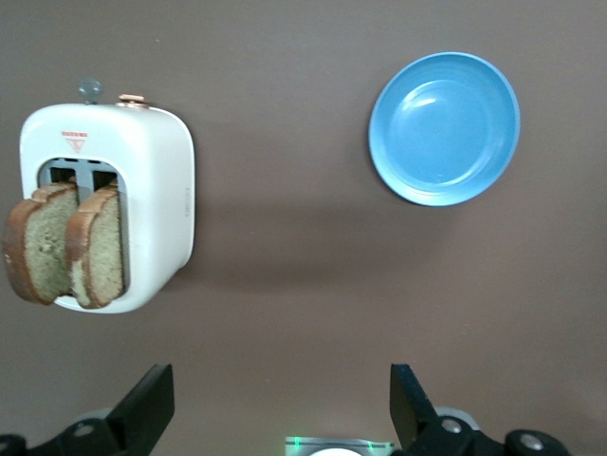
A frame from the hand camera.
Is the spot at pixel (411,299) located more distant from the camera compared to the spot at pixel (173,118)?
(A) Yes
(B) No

A

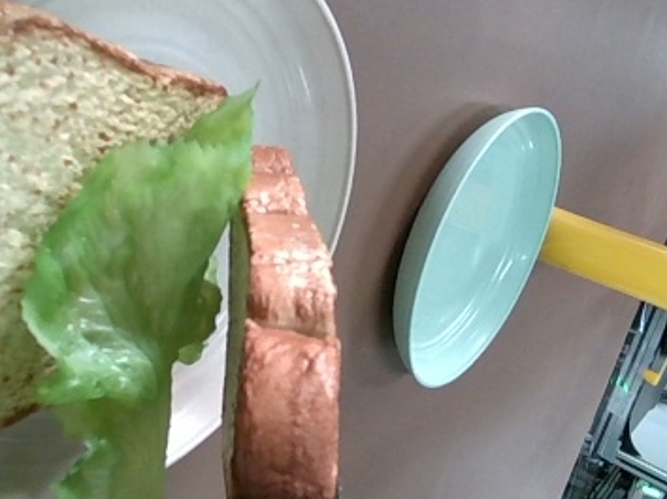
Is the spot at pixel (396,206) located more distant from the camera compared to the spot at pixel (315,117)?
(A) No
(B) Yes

B

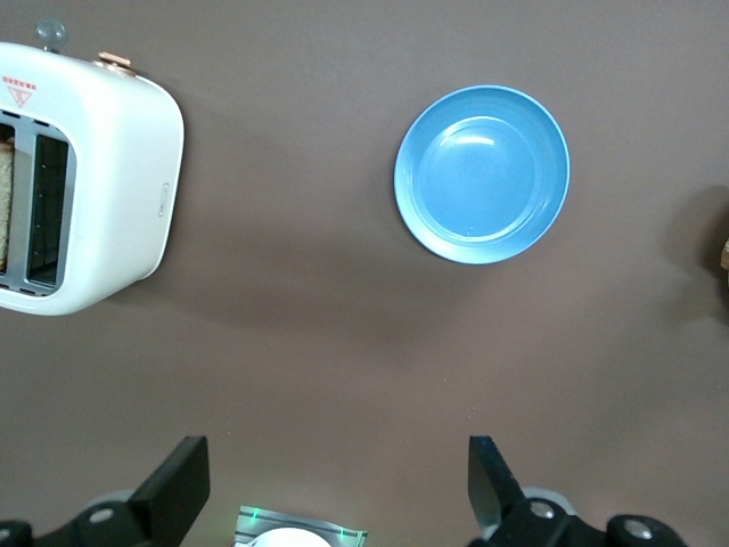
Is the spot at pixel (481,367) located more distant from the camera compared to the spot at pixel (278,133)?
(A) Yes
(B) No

A

